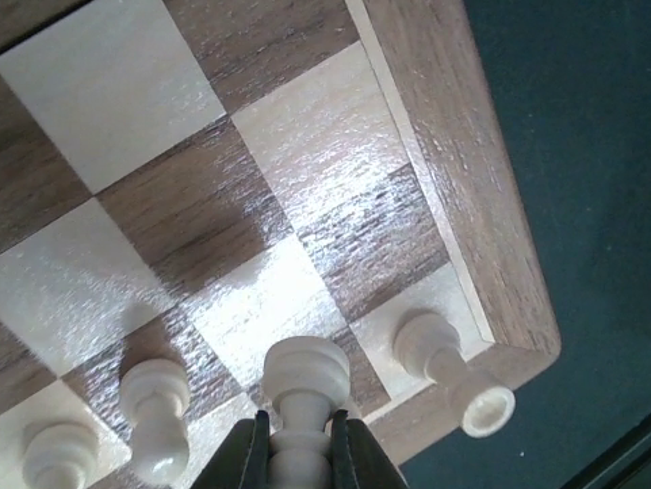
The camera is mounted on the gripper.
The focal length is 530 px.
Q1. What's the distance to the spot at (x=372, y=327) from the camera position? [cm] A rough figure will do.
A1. ~14 cm

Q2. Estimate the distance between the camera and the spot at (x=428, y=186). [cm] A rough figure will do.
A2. ~13 cm

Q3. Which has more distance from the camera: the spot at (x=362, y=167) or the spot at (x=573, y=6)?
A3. the spot at (x=573, y=6)

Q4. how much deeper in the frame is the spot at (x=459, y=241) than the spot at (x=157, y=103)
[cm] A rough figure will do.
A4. ~4 cm

